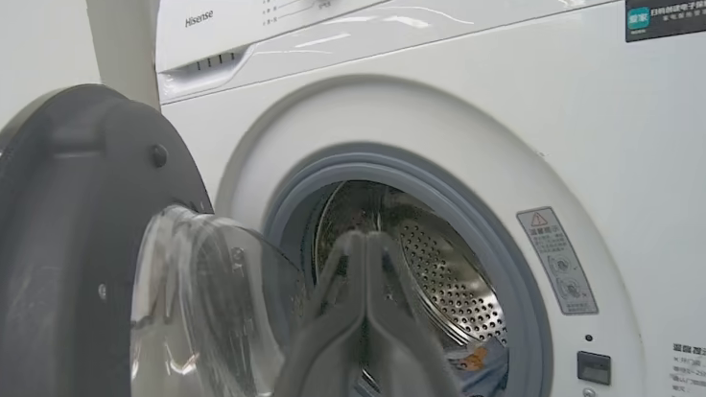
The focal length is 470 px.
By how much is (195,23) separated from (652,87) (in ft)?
1.42

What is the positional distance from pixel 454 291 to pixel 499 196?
42.3cm

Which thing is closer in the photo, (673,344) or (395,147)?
(673,344)

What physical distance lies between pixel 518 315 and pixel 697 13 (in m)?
0.23

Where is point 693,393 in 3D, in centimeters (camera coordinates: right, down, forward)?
(20.9, 12.0, 29.2)

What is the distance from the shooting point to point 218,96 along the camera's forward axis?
49.1 cm

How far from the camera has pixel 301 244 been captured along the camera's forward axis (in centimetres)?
55.2

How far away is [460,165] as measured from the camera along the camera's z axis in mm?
366

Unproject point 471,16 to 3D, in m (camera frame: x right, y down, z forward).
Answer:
(0.083, -0.128, 0.323)

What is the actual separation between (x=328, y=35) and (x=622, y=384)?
0.35 metres

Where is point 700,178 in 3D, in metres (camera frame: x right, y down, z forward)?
(0.197, -0.011, 0.264)

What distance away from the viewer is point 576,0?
28.1 centimetres

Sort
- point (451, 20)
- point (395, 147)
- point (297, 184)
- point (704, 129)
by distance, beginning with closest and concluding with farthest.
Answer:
point (704, 129)
point (451, 20)
point (395, 147)
point (297, 184)

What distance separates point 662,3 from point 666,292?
17.1 centimetres

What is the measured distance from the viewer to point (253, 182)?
0.52 m

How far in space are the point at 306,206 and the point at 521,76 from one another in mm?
273

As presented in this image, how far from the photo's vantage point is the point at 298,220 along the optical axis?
520 millimetres

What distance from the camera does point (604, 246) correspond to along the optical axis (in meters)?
0.30

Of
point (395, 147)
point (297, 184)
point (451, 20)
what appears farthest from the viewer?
point (297, 184)

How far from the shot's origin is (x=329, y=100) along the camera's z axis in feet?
1.40

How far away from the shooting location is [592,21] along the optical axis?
278mm

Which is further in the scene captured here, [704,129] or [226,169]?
[226,169]

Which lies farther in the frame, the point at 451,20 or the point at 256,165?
the point at 256,165
